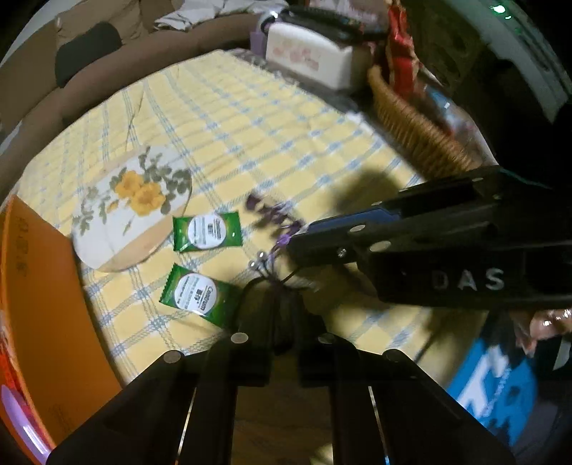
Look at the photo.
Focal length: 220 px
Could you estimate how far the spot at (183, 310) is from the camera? 14.1 cm
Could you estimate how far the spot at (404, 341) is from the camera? 14.4 cm
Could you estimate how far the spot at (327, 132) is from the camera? 23.8 cm
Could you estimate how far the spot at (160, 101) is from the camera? 25.9 cm
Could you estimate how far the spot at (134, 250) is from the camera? 15.5 cm
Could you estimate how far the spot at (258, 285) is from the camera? 15.6 cm
